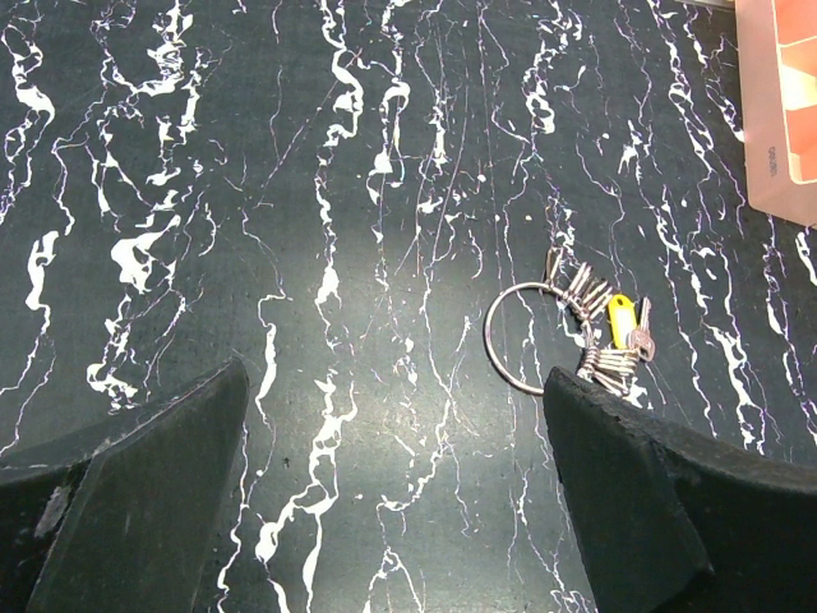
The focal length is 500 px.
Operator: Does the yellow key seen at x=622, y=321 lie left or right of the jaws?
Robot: Right.
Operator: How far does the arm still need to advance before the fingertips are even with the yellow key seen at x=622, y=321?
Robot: ~0.16 metres.
